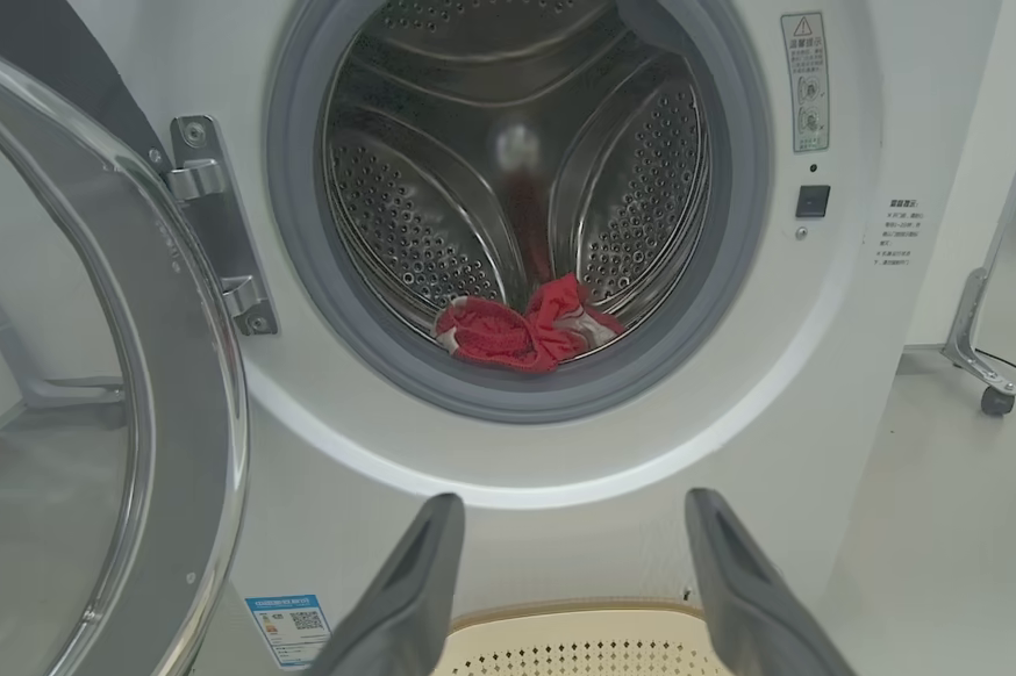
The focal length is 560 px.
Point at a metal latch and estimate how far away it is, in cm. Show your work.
Pixel: (200, 181)
Edge pixels: (179, 117), (246, 335)
Span in the image = √((246 - 179)² + (335 - 117)²) = 228 px
Actual span ≈ 13.3 cm
Distance from the camera = focal length × actual span / span in the image = 560 × 13.3 / 228 = 32.7 cm
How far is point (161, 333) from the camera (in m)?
0.236
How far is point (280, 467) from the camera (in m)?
0.412
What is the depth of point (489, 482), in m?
0.462
